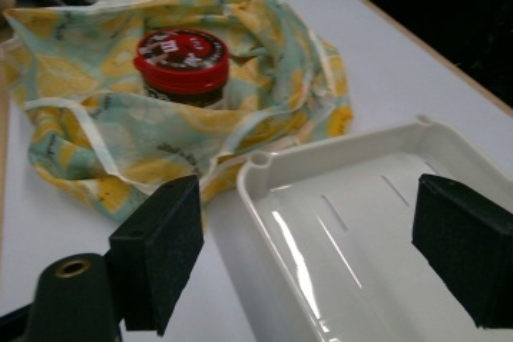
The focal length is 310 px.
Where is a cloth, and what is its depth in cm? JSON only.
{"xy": [119, 140], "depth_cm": 19.5}
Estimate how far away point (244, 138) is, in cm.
20.6
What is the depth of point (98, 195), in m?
0.192
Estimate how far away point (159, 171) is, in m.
0.198
